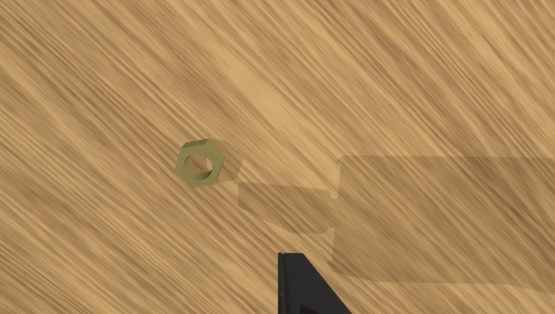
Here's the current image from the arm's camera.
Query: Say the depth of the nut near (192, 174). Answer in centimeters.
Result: Approximately 19.6 centimeters
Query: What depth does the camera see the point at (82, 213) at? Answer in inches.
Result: Approximately 8.3 inches
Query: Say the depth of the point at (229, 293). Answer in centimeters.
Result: Approximately 22.1 centimeters
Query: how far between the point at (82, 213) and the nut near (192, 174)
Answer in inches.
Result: Approximately 2.4 inches
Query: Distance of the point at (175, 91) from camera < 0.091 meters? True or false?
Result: False
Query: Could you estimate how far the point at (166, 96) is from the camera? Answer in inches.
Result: Approximately 7.5 inches
